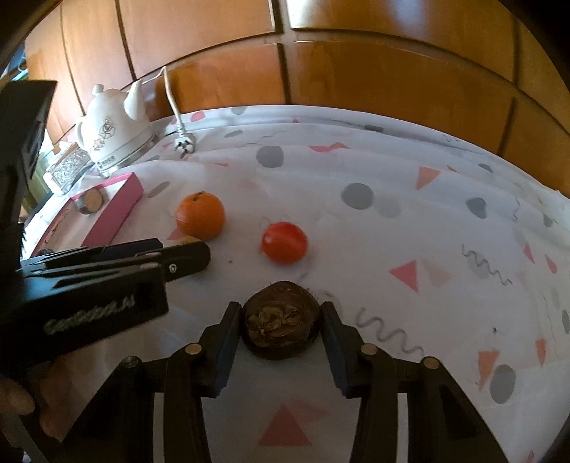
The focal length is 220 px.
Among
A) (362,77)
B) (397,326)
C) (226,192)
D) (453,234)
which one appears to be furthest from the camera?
(362,77)

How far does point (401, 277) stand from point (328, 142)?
191mm

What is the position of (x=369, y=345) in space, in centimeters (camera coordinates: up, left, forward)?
(-3.9, -3.6, 7.7)

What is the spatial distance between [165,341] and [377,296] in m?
0.14

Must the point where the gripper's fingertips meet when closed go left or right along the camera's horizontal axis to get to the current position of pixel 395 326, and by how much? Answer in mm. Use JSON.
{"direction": "right", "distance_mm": 68}

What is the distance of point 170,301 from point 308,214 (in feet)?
0.41

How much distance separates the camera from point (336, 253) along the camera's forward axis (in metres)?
0.15

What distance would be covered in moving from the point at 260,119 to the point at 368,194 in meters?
0.23

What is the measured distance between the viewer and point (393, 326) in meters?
0.11

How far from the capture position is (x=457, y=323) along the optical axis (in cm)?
10.3

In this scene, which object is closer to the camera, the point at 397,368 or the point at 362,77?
the point at 397,368

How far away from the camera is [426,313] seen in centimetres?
11.3

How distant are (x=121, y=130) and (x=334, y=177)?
37.4 cm

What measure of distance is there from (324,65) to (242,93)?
151mm

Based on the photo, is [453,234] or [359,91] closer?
[453,234]

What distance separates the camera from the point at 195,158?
0.24m

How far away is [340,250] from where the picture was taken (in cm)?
15.1

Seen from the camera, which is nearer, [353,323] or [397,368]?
[397,368]

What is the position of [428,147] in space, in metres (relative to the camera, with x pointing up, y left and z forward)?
(0.139, -0.205, 0.227)

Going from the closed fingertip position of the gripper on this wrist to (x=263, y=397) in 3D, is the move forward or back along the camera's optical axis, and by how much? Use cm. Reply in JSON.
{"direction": "back", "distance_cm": 3.6}

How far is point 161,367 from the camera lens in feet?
0.22

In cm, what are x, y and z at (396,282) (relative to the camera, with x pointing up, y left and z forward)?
(-2.3, -7.7, 12.9)

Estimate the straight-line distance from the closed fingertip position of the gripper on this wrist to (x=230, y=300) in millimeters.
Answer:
32

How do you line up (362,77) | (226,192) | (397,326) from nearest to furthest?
(397,326), (226,192), (362,77)

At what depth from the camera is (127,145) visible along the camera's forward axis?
0.30 meters

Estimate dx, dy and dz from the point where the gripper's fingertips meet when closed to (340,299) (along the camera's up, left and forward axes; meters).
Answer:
(0.006, -0.036, -0.001)

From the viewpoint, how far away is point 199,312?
12.7 cm
